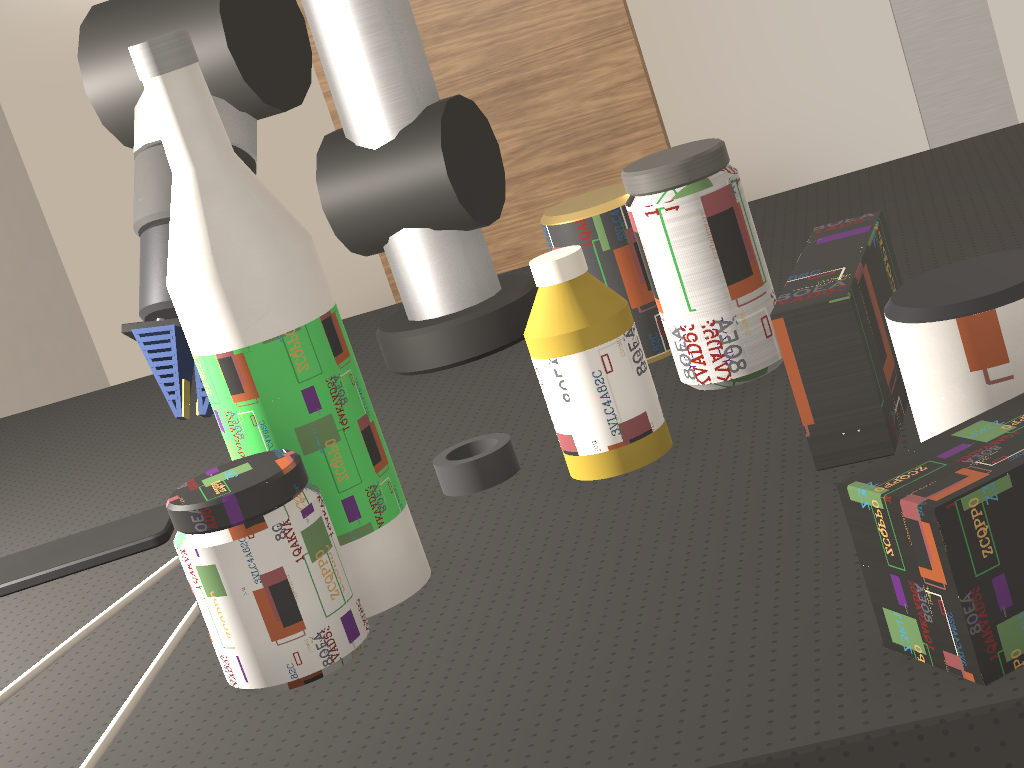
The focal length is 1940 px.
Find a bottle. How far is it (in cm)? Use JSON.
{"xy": [273, 330], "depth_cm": 93.7}
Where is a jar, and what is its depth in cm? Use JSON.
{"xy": [267, 572], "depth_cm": 89.1}
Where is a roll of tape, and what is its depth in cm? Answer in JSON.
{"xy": [476, 464], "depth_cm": 111.4}
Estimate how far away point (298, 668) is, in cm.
90.3
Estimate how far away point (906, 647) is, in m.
0.731
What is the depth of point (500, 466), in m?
1.119
